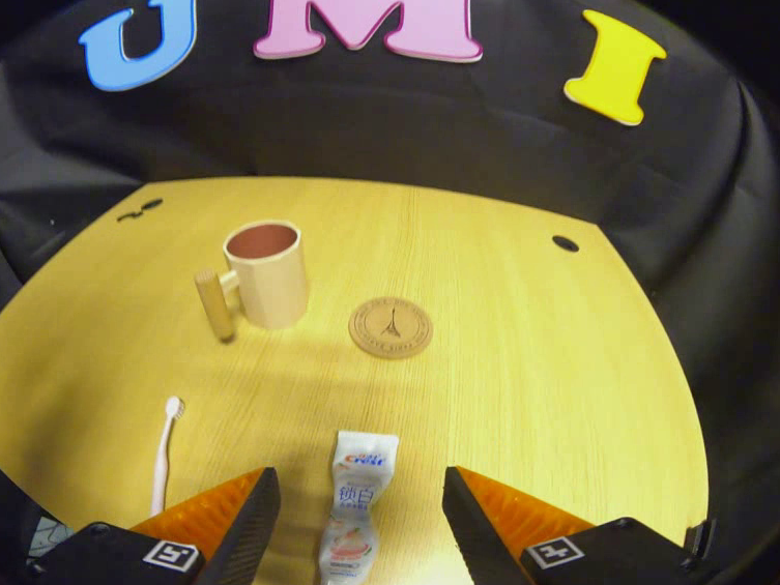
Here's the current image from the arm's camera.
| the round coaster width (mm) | 87 |
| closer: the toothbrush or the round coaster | toothbrush |
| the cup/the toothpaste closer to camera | toothpaste |
